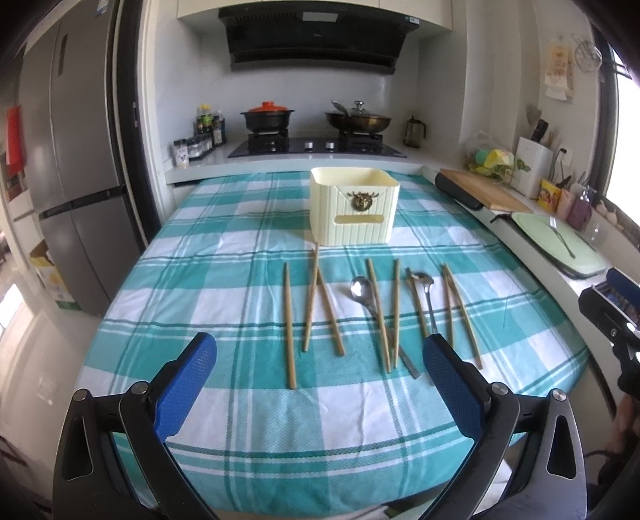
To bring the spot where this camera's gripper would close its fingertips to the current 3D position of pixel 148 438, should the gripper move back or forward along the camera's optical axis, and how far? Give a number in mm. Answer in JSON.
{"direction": "back", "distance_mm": 88}

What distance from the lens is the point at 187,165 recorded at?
2.700 ft

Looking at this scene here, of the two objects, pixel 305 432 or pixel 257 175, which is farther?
pixel 257 175

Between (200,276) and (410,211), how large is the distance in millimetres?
530

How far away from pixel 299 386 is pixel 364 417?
3.09 inches

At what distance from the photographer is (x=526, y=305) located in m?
0.339

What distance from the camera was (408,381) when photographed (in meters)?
0.251

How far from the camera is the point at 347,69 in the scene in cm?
105.0

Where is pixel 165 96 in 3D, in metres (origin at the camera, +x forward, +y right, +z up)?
(0.663, -0.598, 0.661)

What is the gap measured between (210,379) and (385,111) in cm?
150.3

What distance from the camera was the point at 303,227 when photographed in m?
0.531

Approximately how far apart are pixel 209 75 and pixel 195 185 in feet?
2.506

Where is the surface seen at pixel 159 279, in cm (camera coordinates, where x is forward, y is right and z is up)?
(38.1, -28.7, -2.7)

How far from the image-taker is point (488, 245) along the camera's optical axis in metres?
0.503

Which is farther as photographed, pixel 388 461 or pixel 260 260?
pixel 260 260

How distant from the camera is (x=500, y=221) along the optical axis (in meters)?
0.495

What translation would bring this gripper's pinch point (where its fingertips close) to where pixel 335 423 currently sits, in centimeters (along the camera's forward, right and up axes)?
(8.2, 1.8, -12.6)

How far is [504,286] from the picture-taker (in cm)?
38.5

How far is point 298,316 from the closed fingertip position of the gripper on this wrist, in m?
0.209

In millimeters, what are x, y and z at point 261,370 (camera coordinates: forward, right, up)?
(264, -66, -122)

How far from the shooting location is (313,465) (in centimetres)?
17.5

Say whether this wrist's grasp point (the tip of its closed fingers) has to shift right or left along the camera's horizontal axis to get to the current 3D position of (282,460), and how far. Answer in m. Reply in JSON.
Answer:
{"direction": "left", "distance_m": 0.033}

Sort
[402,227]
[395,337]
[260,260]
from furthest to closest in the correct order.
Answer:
[402,227], [260,260], [395,337]

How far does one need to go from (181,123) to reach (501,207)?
49.71 inches

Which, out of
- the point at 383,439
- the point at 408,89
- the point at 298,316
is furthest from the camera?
the point at 408,89

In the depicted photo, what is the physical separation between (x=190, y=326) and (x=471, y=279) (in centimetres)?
48.1

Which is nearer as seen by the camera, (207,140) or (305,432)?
(305,432)
